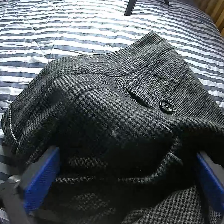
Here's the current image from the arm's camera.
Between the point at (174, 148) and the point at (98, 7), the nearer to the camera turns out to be the point at (174, 148).
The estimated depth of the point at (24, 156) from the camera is 0.118 meters.
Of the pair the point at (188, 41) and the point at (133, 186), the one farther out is the point at (188, 41).
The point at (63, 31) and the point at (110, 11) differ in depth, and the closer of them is the point at (63, 31).
